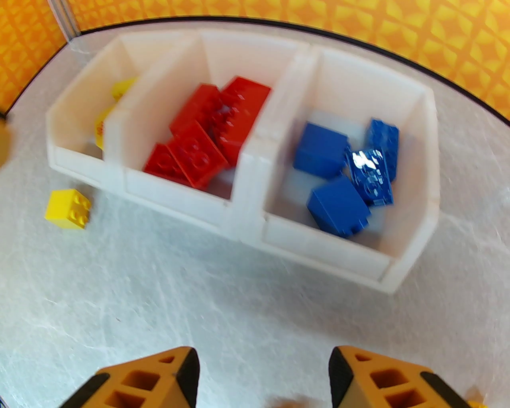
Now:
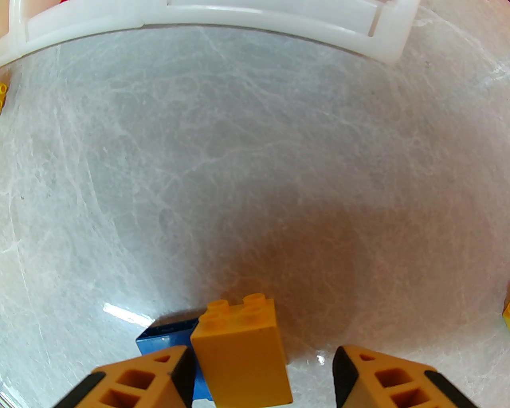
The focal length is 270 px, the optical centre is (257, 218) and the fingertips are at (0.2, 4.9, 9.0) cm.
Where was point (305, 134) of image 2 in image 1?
[330, 330]
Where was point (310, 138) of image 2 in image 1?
[332, 333]
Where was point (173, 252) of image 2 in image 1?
[244, 386]
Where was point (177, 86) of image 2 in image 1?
[256, 287]
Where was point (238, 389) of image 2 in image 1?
out of view
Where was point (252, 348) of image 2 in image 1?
out of view
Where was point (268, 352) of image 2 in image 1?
out of view
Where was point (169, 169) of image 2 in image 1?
[248, 341]
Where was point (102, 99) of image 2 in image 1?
[199, 278]
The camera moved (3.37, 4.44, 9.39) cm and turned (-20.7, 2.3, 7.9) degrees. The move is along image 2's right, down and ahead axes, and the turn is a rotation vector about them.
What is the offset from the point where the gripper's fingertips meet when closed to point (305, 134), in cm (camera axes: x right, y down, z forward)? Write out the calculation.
Same point in image 1: (330, 330)
Lens distortion: too large to triangulate
Depth ≈ 11.7 cm
Right of the camera ≈ 2.2 cm
Down from the camera ≈ -3.9 cm
From the fingertips = (right, down, depth) - fingertips = (2.2, -3.9, 11.7) - (0.2, 4.9, 9.0) = (2.0, -8.8, 2.7) cm
Is that point where the fingertips would close? no
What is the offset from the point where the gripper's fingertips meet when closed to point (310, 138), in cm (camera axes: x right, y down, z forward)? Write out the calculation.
Same point in image 1: (332, 333)
Lens distortion: too large to triangulate
Depth ≈ 11.7 cm
Right of the camera ≈ 2.4 cm
Down from the camera ≈ -3.7 cm
From the fingertips = (right, down, depth) - fingertips = (2.4, -3.7, 11.7) - (0.2, 4.9, 9.0) = (2.2, -8.6, 2.7) cm
Is that point where the fingertips would close? no
